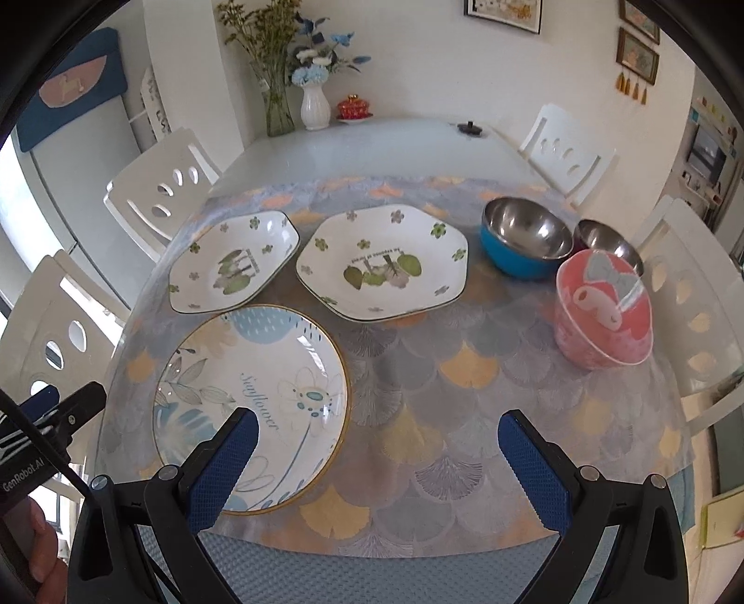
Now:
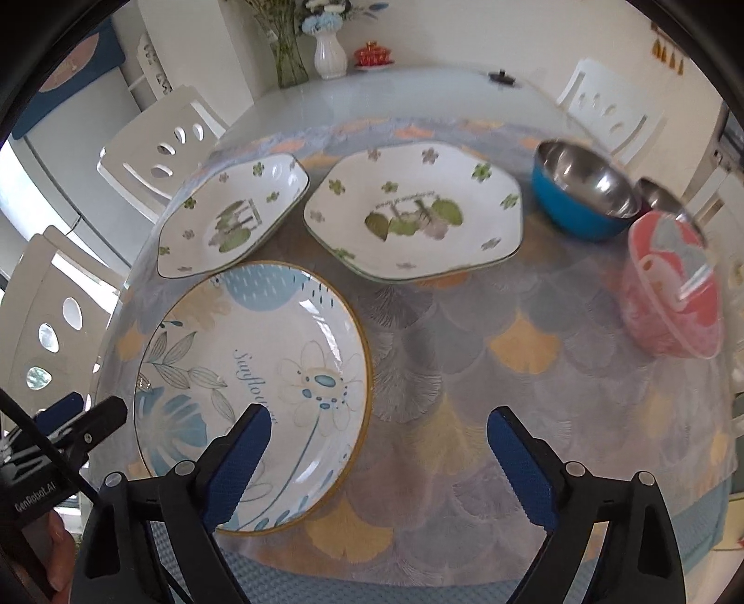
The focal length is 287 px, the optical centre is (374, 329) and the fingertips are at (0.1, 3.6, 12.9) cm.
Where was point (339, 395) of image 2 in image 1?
[326, 405]
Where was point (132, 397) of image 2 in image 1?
[148, 410]
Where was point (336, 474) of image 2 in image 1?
[323, 464]
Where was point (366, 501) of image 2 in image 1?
[347, 486]
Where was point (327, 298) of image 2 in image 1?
[315, 334]
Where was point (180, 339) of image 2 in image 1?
[192, 364]
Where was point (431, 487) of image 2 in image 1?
[397, 474]
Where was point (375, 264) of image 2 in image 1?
[351, 309]
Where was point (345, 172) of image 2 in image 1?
[328, 231]
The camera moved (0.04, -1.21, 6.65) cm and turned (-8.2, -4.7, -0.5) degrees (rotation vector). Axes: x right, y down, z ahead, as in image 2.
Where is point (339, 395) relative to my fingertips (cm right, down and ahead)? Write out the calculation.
Match in image 1: (326, 405)
Lens distortion: too large to triangulate
Depth ≈ 19.0 cm
Right of the camera = (x - centre x) * depth / focal length = (339 - 374) * 19.0 / 287 = -2.3 cm
Down from the camera = (y - centre y) * depth / focal length = (395 - 329) * 19.0 / 287 = 4.4 cm
From the fingertips = (right, down, depth) - fingertips = (-2.3, 4.4, 19.0) - (0.1, 3.6, 12.9) = (-2.4, 0.8, 6.1) cm
Between the fingers? no
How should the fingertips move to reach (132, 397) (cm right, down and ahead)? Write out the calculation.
Match in image 1: (148, 410)
Lens distortion: too large to triangulate
Depth ≈ 20.4 cm
Right of the camera ≈ -24.2 cm
Down from the camera ≈ 6.8 cm
From the fingertips = (right, down, depth) - fingertips = (-24.2, 6.8, 20.4) - (0.1, 3.6, 12.9) = (-24.3, 3.2, 7.5) cm
Between the fingers? no
